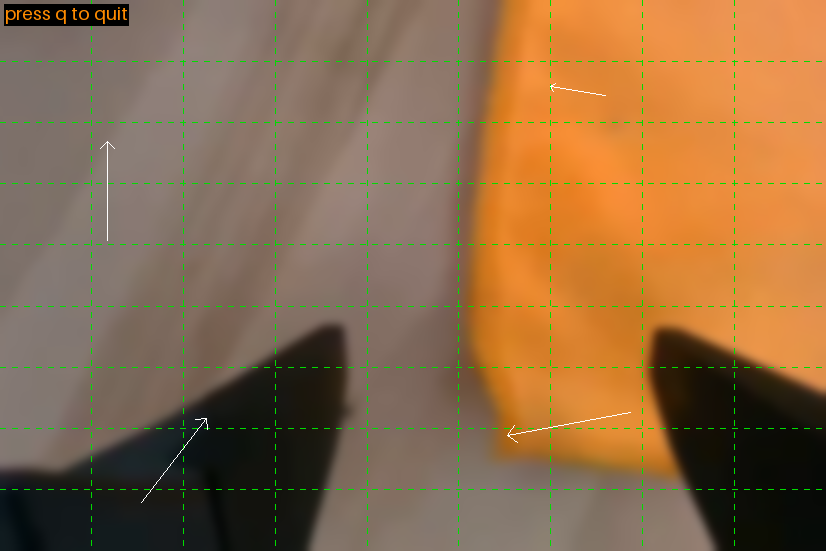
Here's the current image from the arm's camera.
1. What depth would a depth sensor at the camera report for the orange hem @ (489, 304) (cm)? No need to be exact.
14 centimeters
